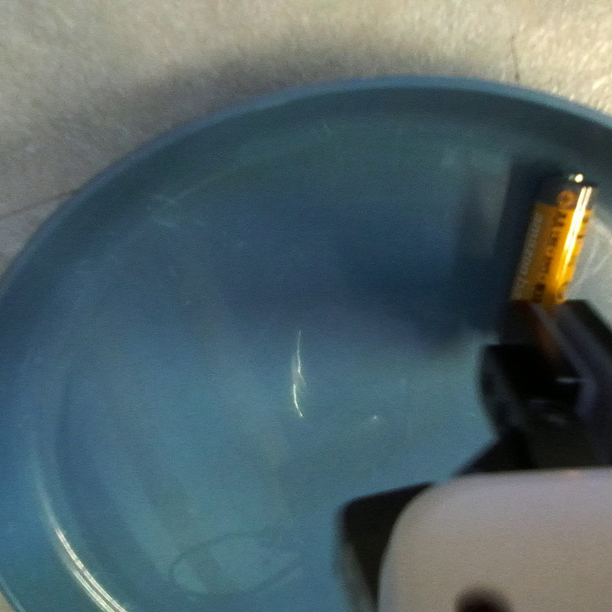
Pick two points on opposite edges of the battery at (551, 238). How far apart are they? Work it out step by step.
Physical span ≈ 1.4 cm
Edge pixels: (527, 231), (581, 247)
Span in pixels = √((581 - 527)² + (247 - 231)²) = 56 px
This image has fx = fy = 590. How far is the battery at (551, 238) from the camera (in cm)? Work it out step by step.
Distance from the camera = focal length × physical span / span in pixels = 590 × 1.4 / 56 = 14.8 cm
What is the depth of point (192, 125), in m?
0.143
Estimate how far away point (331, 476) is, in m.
0.200
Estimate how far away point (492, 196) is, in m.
0.160
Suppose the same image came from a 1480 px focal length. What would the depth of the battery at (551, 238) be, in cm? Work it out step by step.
Distance from the camera = focal length × physical span / span in pixels = 1480 × 1.4 / 56 = 37.0 cm
